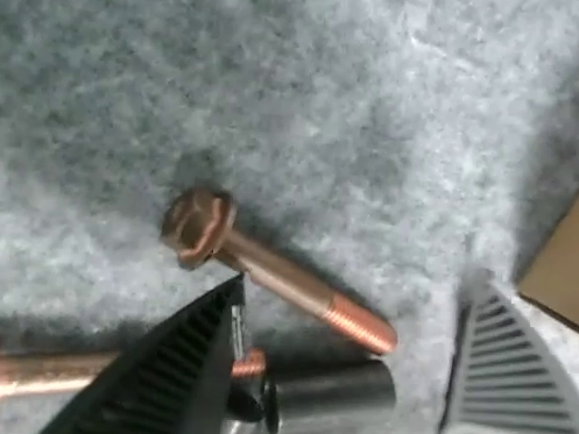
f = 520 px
<question>Give me the depth of pixel column 20, row 43.</question>
<answer>about 106 millimetres</answer>
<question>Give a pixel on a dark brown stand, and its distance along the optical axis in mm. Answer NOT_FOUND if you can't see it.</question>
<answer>NOT_FOUND</answer>
<question>Say how far pixel column 4, row 183 is from pixel column 107, row 206.</question>
<answer>about 22 millimetres</answer>
